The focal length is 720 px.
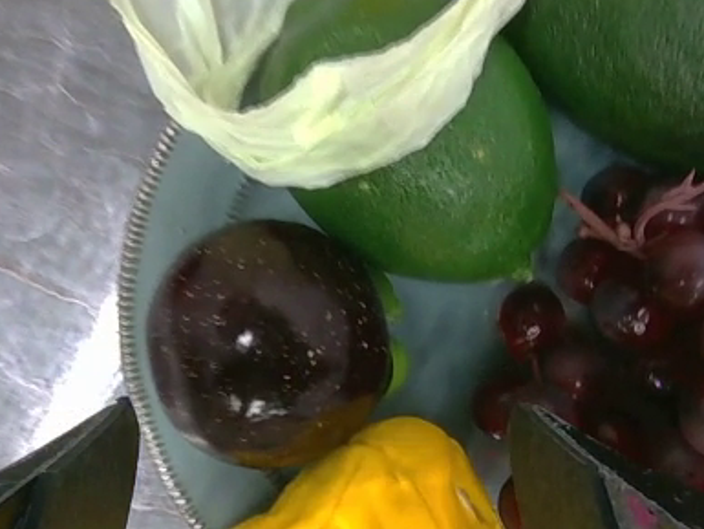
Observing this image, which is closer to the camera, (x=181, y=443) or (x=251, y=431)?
(x=251, y=431)

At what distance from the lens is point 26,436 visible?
232 millimetres

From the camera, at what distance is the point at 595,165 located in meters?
0.207

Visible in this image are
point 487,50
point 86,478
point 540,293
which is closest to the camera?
point 86,478

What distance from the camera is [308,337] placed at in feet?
0.545

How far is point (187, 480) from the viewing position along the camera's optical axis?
0.214 m

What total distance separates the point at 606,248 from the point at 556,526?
0.324 ft

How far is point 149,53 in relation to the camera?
19.3 centimetres

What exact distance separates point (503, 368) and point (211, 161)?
0.110 m

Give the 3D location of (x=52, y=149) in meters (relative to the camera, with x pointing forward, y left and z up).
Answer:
(0.233, 0.098, 0.037)

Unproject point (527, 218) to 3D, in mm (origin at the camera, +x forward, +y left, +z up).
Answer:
(179, -43, 11)

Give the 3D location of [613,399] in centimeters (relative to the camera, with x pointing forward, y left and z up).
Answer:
(20.0, -7.3, -3.8)

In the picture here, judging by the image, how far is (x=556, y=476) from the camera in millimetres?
117

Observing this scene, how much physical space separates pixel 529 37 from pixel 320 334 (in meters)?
0.092

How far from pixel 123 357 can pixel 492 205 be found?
0.120m

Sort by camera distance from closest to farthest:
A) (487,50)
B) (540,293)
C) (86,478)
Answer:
(86,478) → (487,50) → (540,293)

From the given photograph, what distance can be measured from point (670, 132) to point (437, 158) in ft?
0.184

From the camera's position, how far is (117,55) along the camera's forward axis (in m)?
0.234

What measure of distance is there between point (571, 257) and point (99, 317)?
0.149m

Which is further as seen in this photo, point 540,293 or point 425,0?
point 540,293

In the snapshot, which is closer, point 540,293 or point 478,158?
point 478,158

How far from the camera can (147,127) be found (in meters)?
0.234

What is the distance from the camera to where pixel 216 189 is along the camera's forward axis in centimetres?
21.7
